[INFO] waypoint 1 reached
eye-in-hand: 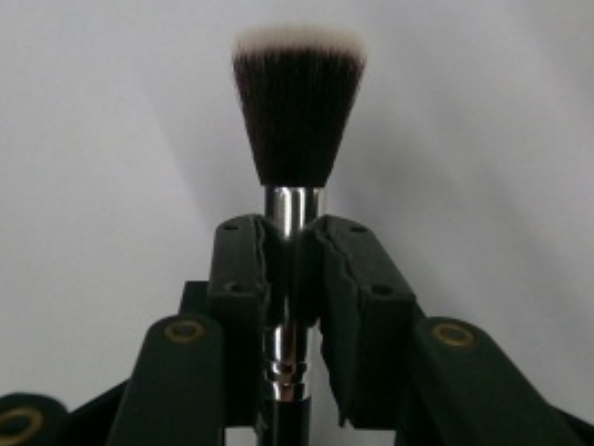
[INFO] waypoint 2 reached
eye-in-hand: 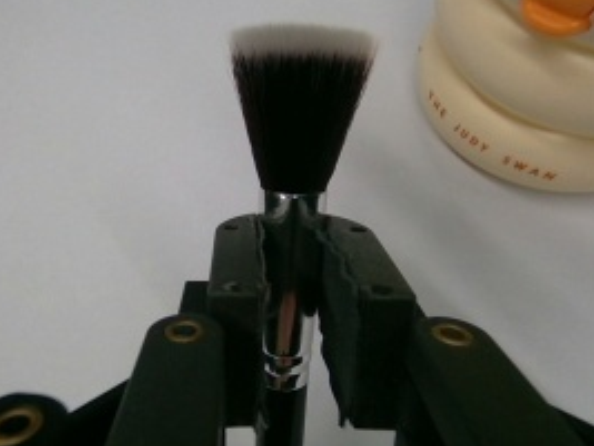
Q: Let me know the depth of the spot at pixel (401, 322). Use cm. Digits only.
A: 7.2
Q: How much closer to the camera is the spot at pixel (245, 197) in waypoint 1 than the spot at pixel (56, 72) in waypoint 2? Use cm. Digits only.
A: 8.7
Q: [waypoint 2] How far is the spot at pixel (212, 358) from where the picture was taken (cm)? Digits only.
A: 6.2
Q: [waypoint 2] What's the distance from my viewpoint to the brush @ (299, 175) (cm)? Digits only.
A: 8.2
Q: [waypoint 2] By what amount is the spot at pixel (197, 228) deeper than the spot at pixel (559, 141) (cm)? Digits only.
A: 2.6
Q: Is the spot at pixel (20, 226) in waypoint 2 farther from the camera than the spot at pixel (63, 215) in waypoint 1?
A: Yes.
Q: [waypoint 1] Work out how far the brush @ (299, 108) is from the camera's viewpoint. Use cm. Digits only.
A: 7.9
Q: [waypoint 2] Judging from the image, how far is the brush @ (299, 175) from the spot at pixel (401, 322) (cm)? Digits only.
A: 2.9
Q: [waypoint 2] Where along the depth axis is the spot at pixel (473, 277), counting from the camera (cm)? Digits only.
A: 17.7
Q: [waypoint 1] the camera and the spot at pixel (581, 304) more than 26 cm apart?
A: No.
